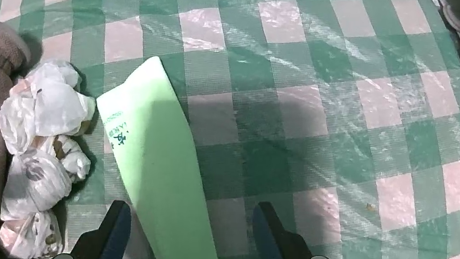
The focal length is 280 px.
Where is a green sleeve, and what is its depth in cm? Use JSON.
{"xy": [163, 181], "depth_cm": 16.5}
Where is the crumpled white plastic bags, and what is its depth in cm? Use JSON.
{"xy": [45, 154], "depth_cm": 14.4}
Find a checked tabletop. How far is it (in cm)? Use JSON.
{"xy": [316, 63], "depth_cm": 17.3}
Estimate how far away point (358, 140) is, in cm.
15.7
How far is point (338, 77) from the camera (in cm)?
16.8
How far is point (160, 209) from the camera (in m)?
0.16
